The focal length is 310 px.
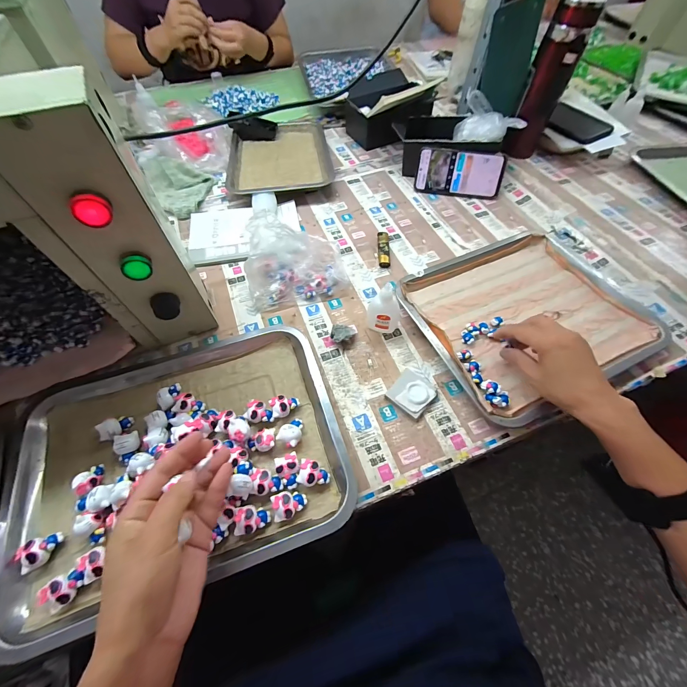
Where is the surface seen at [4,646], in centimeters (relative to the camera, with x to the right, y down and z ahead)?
(-28.9, 25.8, 26.3)

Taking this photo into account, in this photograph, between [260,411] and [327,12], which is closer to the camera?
[260,411]

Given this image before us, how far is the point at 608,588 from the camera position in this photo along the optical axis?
2.718 feet

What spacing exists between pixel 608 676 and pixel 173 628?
1095 millimetres

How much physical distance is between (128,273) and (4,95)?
0.483ft

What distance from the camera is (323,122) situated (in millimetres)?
763

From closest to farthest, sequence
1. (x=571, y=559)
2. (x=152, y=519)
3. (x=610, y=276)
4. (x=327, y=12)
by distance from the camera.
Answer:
1. (x=152, y=519)
2. (x=610, y=276)
3. (x=571, y=559)
4. (x=327, y=12)

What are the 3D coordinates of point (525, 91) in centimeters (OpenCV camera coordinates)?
(33.6, -46.5, 57.3)

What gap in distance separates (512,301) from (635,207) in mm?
327

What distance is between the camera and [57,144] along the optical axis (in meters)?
0.23

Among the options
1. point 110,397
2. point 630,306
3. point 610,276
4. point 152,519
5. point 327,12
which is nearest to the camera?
point 152,519

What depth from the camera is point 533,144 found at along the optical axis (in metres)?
0.63

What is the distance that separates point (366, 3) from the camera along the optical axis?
5.227 feet

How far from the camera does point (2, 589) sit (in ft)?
0.94

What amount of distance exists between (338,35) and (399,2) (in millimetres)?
341

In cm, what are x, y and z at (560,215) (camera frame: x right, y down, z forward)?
(39.6, -23.3, 56.8)

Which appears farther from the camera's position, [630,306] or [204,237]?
[204,237]

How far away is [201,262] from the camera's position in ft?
1.70

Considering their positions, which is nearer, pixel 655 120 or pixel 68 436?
pixel 68 436

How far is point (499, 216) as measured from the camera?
23.45 inches

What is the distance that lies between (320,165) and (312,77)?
40.1 centimetres

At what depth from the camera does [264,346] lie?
434 mm

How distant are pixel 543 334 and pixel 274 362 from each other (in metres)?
0.33
